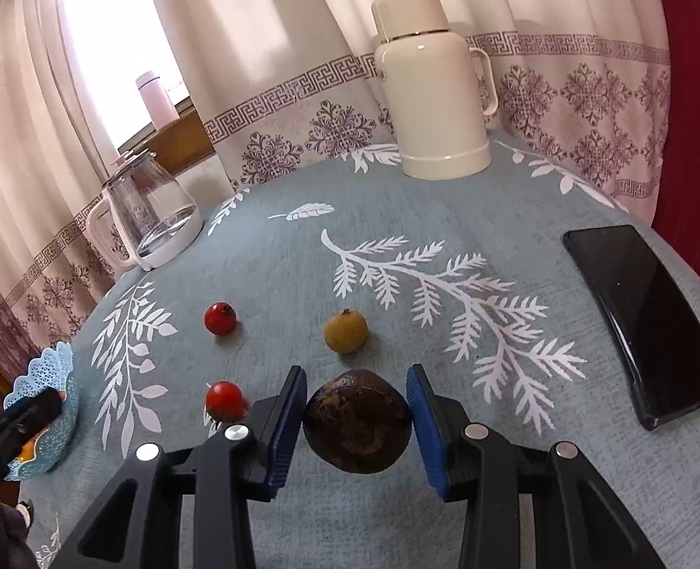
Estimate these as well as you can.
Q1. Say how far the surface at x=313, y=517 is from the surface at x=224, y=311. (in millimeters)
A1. Roughly 183 mm in a straight line.

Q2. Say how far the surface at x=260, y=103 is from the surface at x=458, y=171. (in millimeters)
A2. Roughly 427 mm in a straight line.

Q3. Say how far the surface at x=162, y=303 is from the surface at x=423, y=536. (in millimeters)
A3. Roughly 383 mm in a straight line.

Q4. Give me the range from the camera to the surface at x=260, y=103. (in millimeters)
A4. Depth: 529 mm.

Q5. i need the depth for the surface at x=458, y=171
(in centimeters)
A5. Somewhere near 34.6 cm.

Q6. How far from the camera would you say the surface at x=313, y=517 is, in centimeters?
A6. 12.2 cm.

